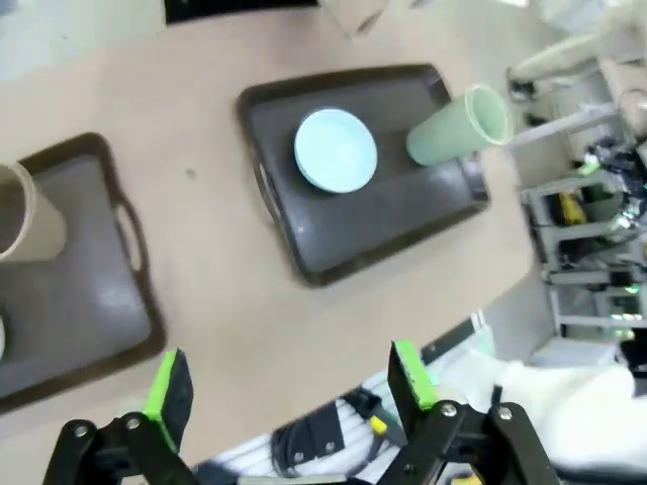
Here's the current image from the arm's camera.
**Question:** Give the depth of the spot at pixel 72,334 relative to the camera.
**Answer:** 0.38 metres.

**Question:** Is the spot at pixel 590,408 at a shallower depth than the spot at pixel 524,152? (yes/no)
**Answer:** Yes.

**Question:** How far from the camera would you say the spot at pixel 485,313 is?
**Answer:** 1.82 metres.

